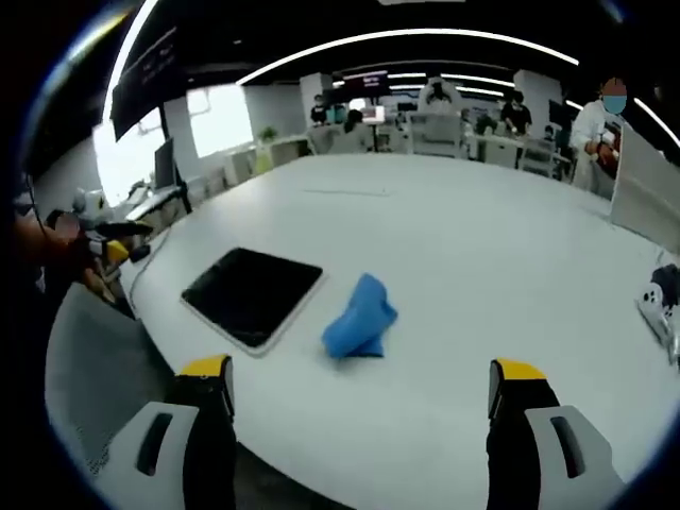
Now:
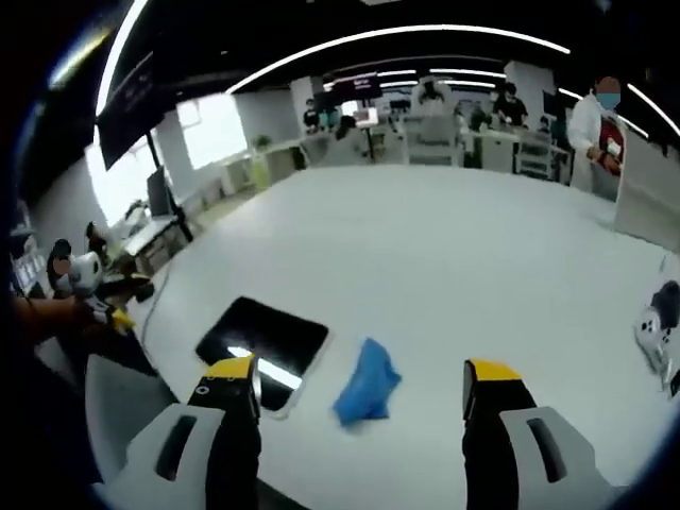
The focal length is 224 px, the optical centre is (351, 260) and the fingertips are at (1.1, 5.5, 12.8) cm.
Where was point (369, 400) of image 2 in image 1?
[361, 334]
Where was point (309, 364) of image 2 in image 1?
[299, 302]
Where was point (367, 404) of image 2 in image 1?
[358, 338]
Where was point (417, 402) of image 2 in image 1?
[416, 343]
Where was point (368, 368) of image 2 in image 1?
[362, 301]
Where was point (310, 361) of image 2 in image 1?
[300, 299]
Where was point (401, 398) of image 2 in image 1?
[397, 338]
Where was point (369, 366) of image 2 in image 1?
[363, 299]
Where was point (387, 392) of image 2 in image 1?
[382, 328]
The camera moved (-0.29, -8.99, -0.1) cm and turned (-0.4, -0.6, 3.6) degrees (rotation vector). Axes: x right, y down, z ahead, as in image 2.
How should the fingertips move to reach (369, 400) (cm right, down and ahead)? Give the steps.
Match in image 1: (361, 334)
Lens distortion: too large to triangulate
Depth ≈ 21.2 cm
Right of the camera ≈ 2.0 cm
Down from the camera ≈ 15.4 cm
From the fingertips = (right, down, depth) − fingertips = (2.0, 15.4, 21.2) − (1.1, 5.5, 12.8) = (0.9, 9.9, 8.4) cm
Between the fingers? no
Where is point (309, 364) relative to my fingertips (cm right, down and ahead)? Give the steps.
Match in image 1: (299, 302)
Lens distortion: too large to triangulate
Depth ≈ 28.5 cm
Right of the camera ≈ -5.8 cm
Down from the camera ≈ 14.7 cm
From the fingertips = (right, down, depth) − fingertips = (-5.8, 14.7, 28.5) − (1.1, 5.5, 12.8) = (-6.9, 9.2, 15.7) cm
Between the fingers? no
